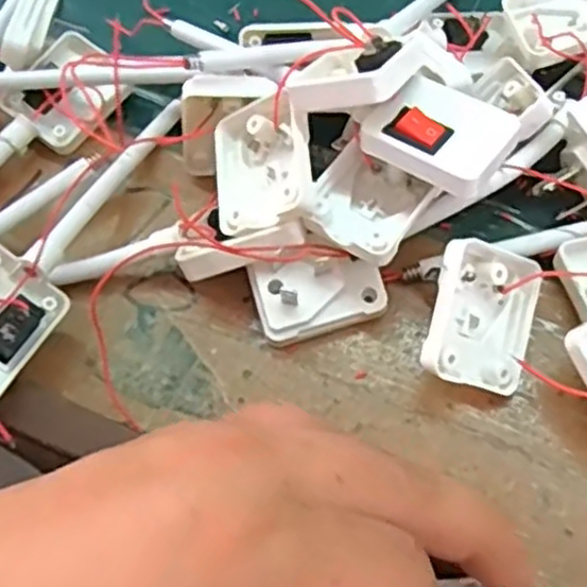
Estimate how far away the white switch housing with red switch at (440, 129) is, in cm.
26.8
